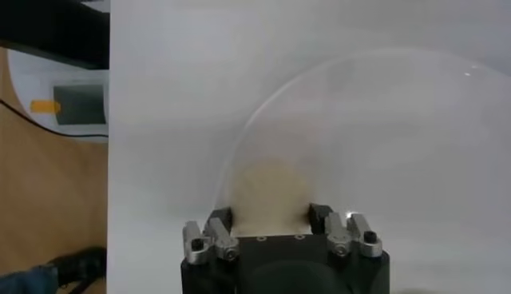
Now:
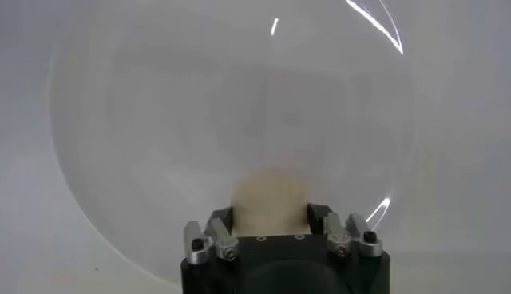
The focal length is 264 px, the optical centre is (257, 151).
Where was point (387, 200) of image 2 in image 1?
out of view
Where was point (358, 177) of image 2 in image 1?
out of view
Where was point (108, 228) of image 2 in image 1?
out of view
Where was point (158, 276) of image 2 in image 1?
out of view
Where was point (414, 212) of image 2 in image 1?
out of view
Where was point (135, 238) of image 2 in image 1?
out of view
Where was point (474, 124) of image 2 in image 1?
out of view
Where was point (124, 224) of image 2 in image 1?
out of view
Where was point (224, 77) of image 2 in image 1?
[349, 202]
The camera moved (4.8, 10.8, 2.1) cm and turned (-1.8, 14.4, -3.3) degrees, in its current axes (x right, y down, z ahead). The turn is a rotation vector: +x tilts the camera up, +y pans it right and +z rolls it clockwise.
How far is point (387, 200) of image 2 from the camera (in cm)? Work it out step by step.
Match in image 1: out of view, so can't triangulate
Depth: about 27.0 cm
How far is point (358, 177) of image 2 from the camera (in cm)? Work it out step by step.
Match in image 1: out of view, so can't triangulate
Depth: about 26.0 cm
